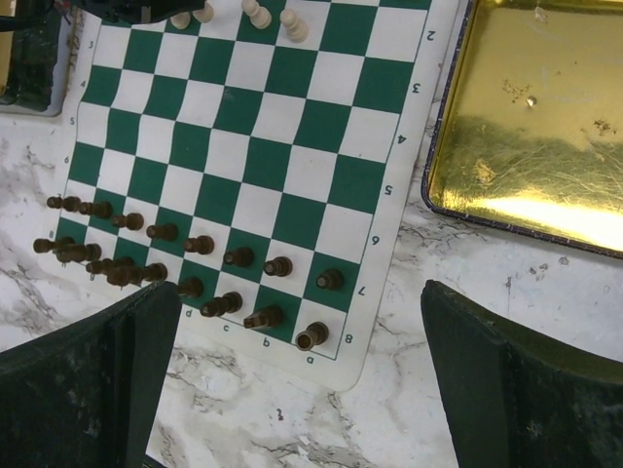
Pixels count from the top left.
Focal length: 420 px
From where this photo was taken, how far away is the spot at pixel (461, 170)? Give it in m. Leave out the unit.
0.282
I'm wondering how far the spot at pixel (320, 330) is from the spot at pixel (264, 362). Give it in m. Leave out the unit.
0.057
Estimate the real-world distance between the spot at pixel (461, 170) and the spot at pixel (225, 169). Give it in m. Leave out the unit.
0.183
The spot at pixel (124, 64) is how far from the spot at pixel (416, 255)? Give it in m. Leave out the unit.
0.309
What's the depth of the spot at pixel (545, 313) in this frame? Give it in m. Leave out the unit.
0.268
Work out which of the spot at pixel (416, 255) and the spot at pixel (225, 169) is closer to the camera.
spot at pixel (416, 255)
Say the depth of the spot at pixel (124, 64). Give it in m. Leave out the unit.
0.383
